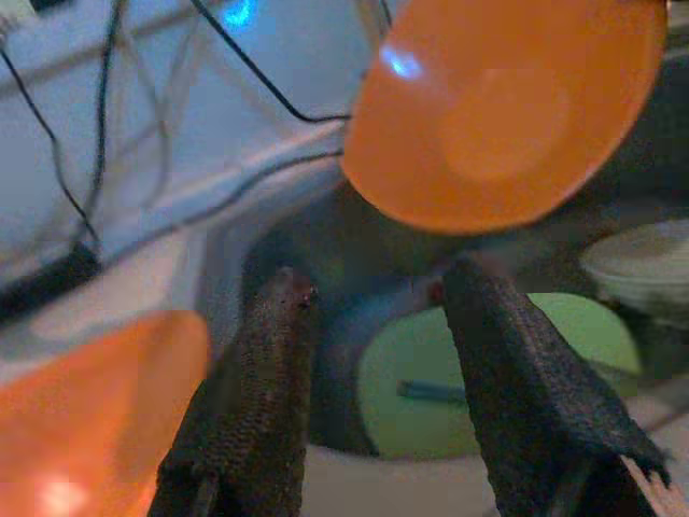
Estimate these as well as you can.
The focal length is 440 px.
Q: camera to pixel 460,281 distance pls
Give it in m. Reply in plain English.
A: In camera coordinates, pixel 460,281 has a depth of 0.094 metres.
Q: If you measured from the camera, how much farther would pixel 153,164 be than pixel 381,70 (m)? Reply in plain English.
A: With pixel 381,70 set to zero depth, pixel 153,164 sits at 0.143 metres.
Q: From the camera's point of view, how much farther is pixel 78,493 than pixel 568,387 (m)? Reply in plain English.
A: Along the optical axis, pixel 78,493 is offset behind pixel 568,387 by 0.139 metres.
Q: How far back from the lens is pixel 559,84 (m)? Reply in plain English.
A: The depth of pixel 559,84 is 0.271 metres.
